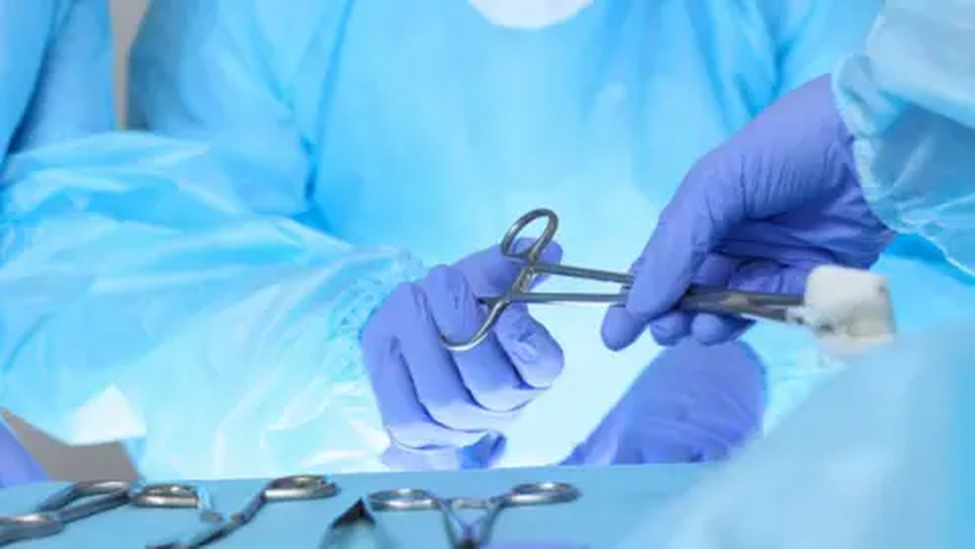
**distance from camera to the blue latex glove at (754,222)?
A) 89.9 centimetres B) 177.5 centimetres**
A) 89.9 centimetres

